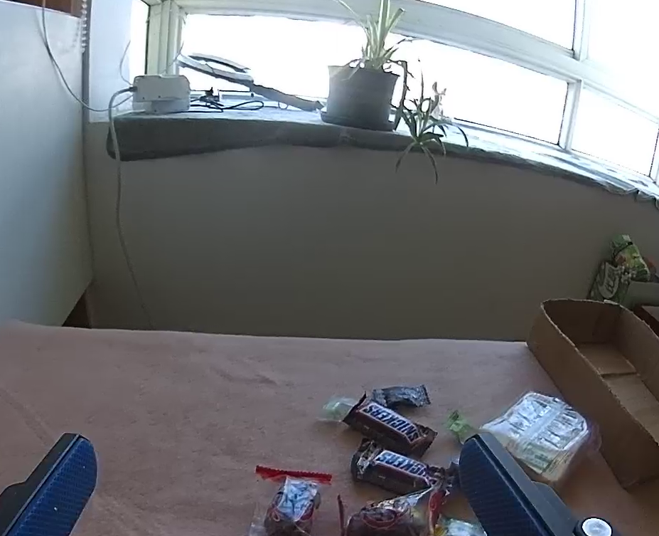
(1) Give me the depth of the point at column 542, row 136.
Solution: Maybe 64.7 in.
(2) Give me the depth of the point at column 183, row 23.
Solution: Maybe 49.7 in.
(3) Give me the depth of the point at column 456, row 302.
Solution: Maybe 37.2 in.
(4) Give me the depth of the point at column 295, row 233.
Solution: Maybe 32.3 in.
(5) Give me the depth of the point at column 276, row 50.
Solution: Maybe 54.3 in.
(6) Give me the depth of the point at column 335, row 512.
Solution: Maybe 10.9 in.
